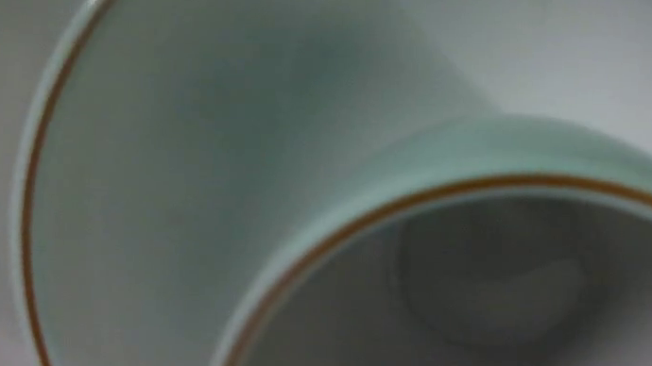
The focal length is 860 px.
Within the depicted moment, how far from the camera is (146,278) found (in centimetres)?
18.1

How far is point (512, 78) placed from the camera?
17.3cm

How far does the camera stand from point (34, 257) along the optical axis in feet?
0.586

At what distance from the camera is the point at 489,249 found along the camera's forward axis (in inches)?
6.53

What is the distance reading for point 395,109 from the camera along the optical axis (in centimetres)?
17.6

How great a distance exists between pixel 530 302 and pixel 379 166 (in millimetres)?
40

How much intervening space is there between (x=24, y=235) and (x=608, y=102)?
120 mm

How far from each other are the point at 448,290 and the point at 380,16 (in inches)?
2.22

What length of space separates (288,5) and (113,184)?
4.9cm

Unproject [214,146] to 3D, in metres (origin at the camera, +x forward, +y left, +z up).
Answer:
(0.176, 0.022, 0.007)

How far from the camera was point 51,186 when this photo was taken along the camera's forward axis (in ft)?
0.577

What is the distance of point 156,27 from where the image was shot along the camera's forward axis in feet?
0.561

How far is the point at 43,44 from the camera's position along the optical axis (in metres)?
0.173

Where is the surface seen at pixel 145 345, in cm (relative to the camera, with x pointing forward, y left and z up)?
(18.4, 3.6, -3.3)

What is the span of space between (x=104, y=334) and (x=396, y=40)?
3.29 inches

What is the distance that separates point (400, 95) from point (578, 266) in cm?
5.0

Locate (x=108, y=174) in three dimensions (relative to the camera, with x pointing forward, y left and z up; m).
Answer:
(0.174, 0.042, 0.002)

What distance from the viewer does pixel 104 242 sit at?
178 mm
